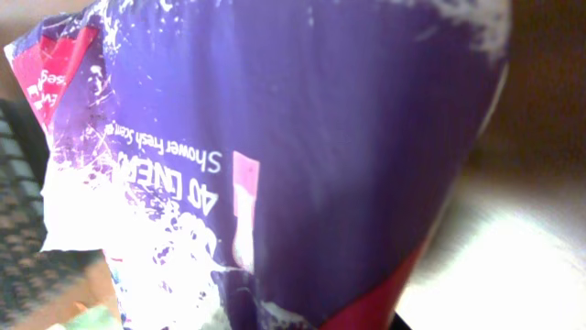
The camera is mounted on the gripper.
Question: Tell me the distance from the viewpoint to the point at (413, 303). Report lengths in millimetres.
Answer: Approx. 124 millimeters

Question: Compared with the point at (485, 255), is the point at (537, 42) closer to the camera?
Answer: Yes

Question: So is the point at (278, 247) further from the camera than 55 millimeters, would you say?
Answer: Yes

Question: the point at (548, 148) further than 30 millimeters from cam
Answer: Yes

